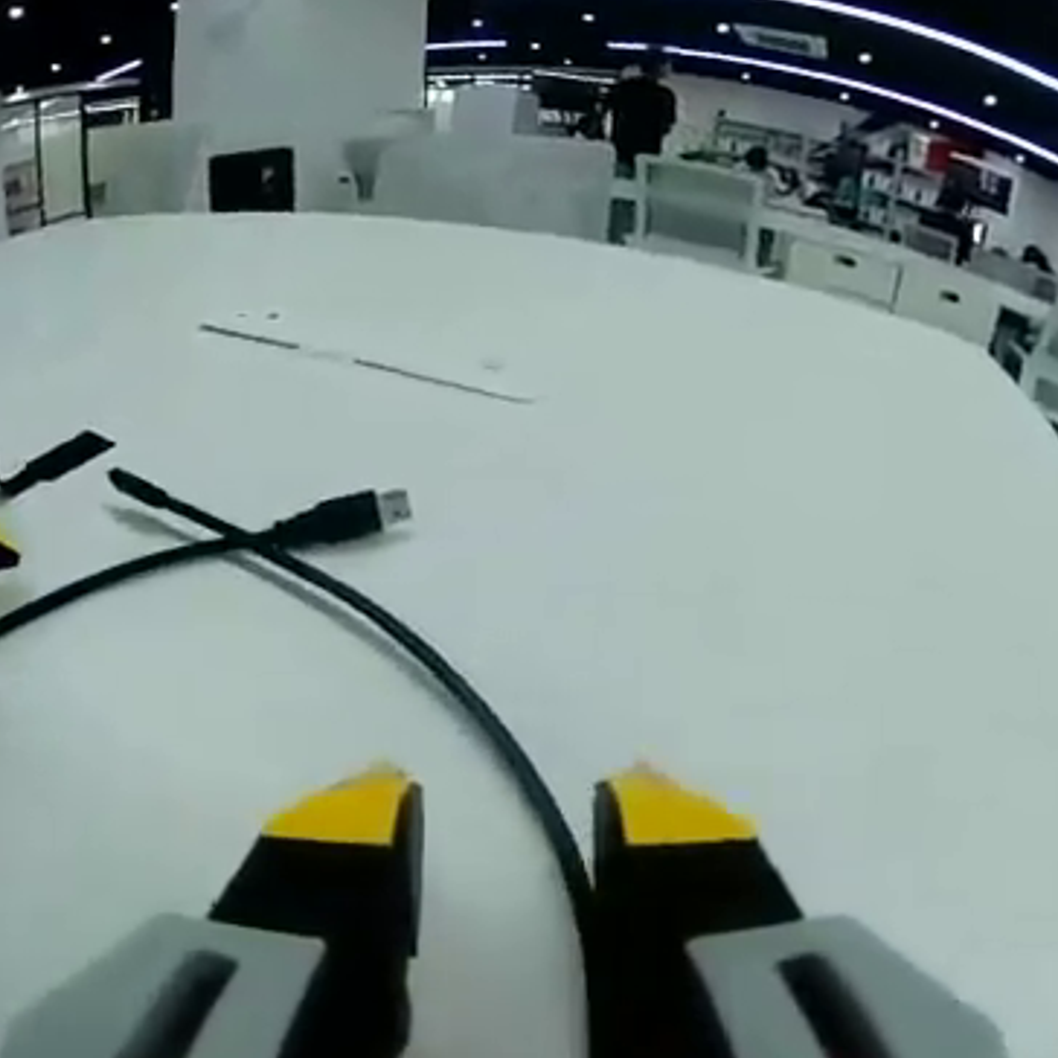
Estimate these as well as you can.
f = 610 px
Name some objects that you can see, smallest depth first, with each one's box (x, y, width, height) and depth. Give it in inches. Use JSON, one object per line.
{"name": "white office chair", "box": [639, 157, 123, 113], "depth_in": 74.5}
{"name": "black monitor", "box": [209, 148, 87, 64], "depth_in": 93.0}
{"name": "white office chair", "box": [901, 224, 58, 40], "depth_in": 131.5}

